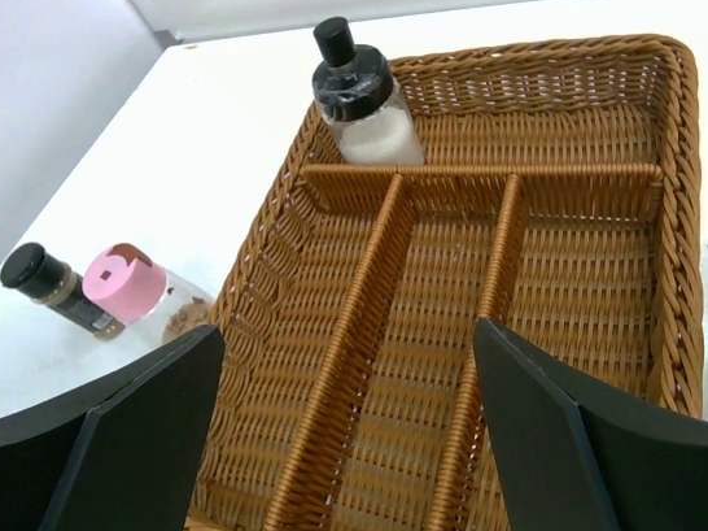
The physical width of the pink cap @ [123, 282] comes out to 54mm.
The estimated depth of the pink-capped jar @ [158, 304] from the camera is 367mm.
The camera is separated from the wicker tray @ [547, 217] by 362mm.
